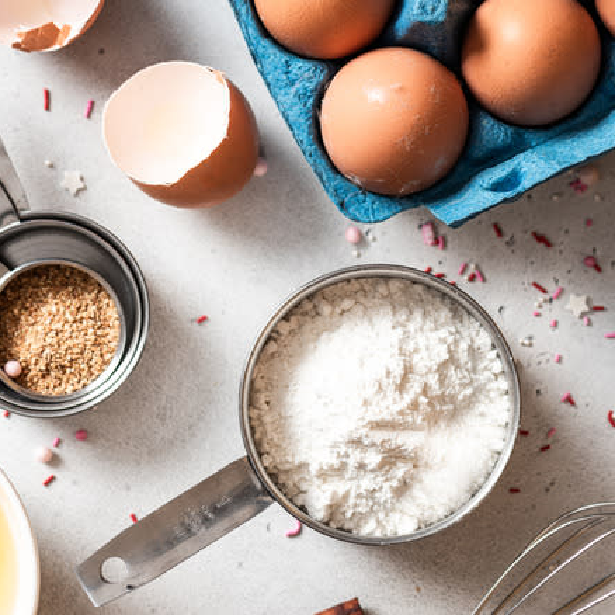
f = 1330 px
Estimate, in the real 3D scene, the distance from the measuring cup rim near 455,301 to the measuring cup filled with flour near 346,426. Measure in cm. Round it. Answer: 5 centimetres
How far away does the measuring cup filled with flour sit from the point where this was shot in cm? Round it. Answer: 39 centimetres
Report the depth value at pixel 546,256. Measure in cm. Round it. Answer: 42 centimetres
